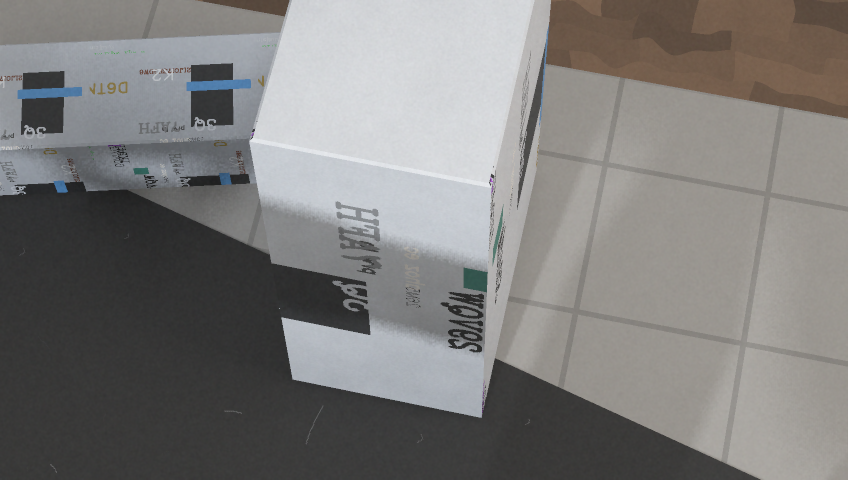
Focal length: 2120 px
| the box near 399,188 depth estimate (millimeters) | 554 |
| lens-to-surface at 644,357 distance (millimeters) | 706 |
| distance camera to the surface at 445,196 (millimeters) | 552 |
